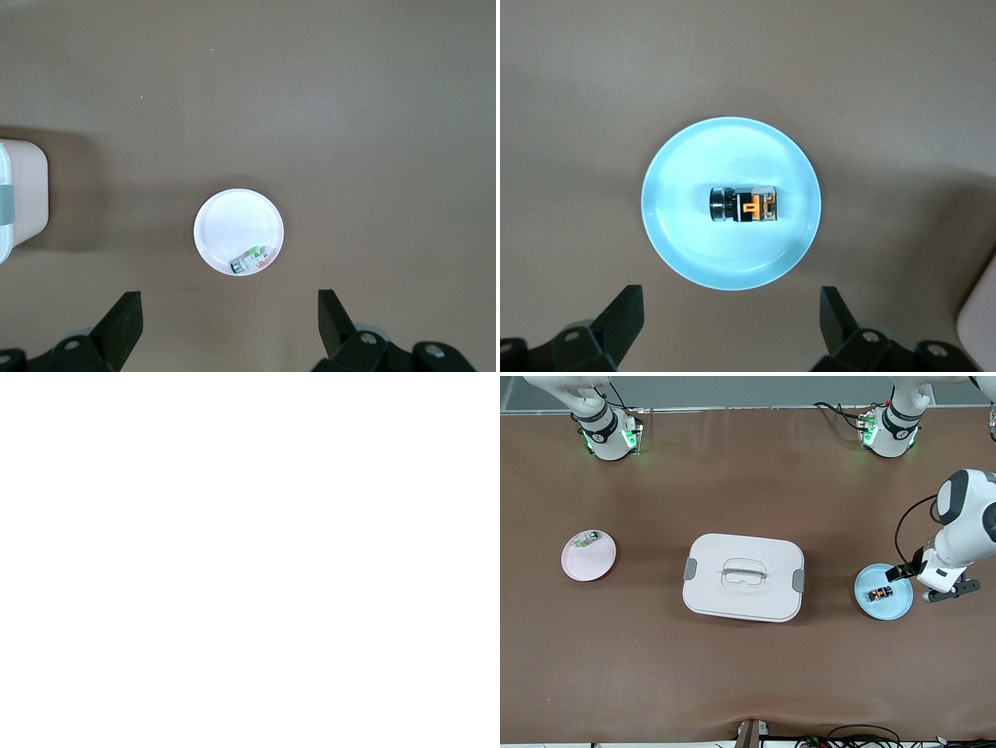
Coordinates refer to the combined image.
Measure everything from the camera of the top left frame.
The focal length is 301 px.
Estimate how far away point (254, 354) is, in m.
0.672
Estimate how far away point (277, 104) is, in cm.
59.4
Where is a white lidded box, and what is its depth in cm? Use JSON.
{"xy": [20, 194], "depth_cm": 51.0}
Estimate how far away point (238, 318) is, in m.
0.660
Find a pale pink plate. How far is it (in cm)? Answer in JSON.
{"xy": [225, 225], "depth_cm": 62.8}
